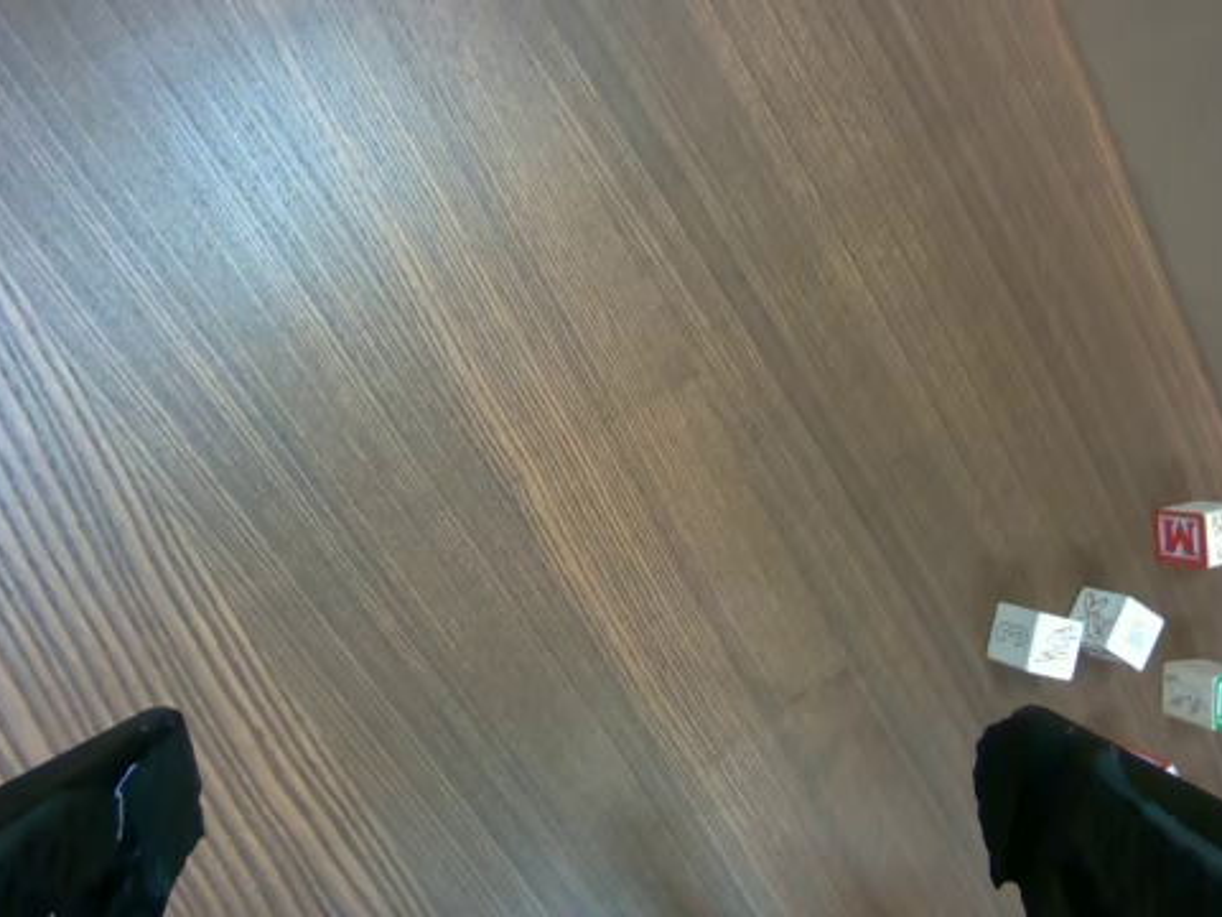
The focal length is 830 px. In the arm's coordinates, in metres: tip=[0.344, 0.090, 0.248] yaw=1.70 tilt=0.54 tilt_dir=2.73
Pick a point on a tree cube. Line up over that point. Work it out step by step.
Tree cube: pixel (1034, 645)
Going straight down, the gripper lands at: (416, 536)
Offset right in the image ≈ 0.299 m
Offset up in the image ≈ -0.056 m
Image right, in the arm's axes = (cos(yaw), sin(yaw)) = (cos(1.70), sin(1.70)) = (-0.129, 0.992)
Image up, in the arm's axes = (-sin(yaw), cos(yaw)) = (-0.992, -0.129)
Move = offset right × image right + offset up × image up = 0.299 × (-0.129, 0.992) + (-0.056) × (-0.992, -0.129) = (0.017, 0.304) m
Goal = tip + move = (0.344, 0.090) + (0.017, 0.304) = (0.361, 0.394) m
Length of the move = √(0.017² + 0.304²) = 0.304 m
Lined up before moving (within 0.02 m)? 0.304 ≥ 0.02, so no
